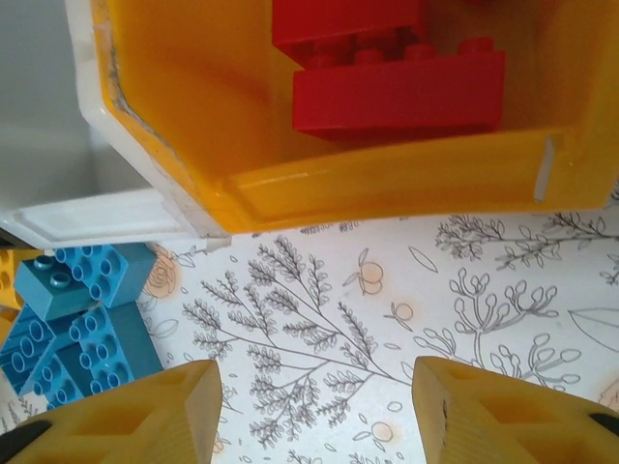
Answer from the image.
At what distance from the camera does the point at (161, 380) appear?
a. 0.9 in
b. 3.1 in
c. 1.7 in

b. 3.1 in

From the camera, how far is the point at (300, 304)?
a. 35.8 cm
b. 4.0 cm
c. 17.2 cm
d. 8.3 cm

c. 17.2 cm

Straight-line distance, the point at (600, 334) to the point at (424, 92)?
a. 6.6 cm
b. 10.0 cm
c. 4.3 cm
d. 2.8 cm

b. 10.0 cm

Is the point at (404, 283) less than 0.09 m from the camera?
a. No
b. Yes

a. No

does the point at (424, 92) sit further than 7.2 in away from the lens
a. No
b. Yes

a. No

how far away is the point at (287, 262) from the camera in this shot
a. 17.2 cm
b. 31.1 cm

a. 17.2 cm

